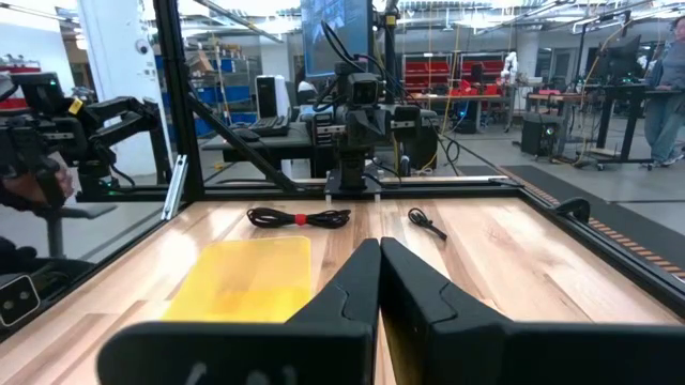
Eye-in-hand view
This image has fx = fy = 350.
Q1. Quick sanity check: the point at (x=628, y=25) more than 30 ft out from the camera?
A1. no

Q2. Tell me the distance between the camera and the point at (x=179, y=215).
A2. 2.5 ft

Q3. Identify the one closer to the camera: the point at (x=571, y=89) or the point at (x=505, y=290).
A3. the point at (x=505, y=290)

